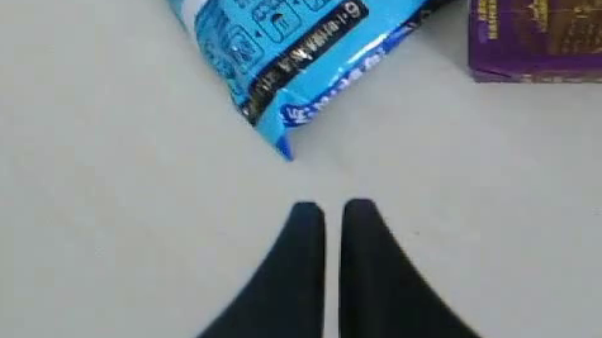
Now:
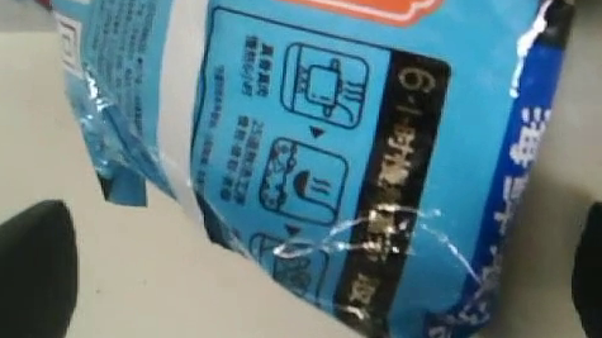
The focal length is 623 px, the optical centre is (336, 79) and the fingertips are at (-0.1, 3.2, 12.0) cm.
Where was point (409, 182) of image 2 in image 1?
[322, 46]
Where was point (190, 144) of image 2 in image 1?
out of view
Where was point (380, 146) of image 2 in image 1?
[319, 25]
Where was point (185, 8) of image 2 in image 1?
out of view
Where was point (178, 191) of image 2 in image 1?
out of view
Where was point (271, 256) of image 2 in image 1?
[239, 39]
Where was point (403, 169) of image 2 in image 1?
[323, 39]
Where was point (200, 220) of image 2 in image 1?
[199, 4]
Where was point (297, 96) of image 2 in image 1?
out of view
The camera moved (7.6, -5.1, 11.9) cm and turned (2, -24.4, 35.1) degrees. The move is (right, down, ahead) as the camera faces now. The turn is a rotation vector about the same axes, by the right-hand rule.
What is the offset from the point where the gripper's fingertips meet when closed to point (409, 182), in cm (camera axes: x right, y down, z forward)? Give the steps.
Same point in image 1: (322, 46)
Lens distortion: small
Corrected for the turn = (322, 46) rotated by (-2, 24.4, -35.1) degrees = (572, -4)
Shift in y = -4 - 182 = -186 px
Pixels from centre = -4 - 79 = -83 px
Depth = (focal length * move down - pixels from centre * move ahead) / shift = (623 * (-5.1) - (-83) * 11.9) / (-186) = (-3177.3 - (-987.7)) / (-186) = -2189.6 / (-186) = 11.8 cm
Right of the camera = (x - centre x) * depth / focal length = (409 - 336) * 11.8 / 623 = 1.4 cm
Down from the camera = (y - centre y) * depth / focal length = (182 - 79) * 11.8 / 623 = 2.0 cm
Offset = (right, down, depth) - fingertips = (1.4, 2.0, 11.8) - (-0.1, 3.2, 12.0) = (1.5, -1.2, -0.2) cm
Between the fingers? maybe
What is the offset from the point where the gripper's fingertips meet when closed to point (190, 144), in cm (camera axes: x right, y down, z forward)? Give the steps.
Same point in image 1: out of view, so can't triangulate
Depth ~ 13.5 cm
Right of the camera = (x - centre x) * depth / focal length = (190 - 336) * 13.5 / 623 = -3.2 cm
Down from the camera = (y - centre y) * depth / focal length = (144 - 79) * 13.5 / 623 = 1.4 cm
Offset = (right, down, depth) - fingertips = (-3.2, 1.4, 13.5) - (-0.1, 3.2, 12.0) = (-3.1, -1.8, 1.5) cm
Between the fingers? no
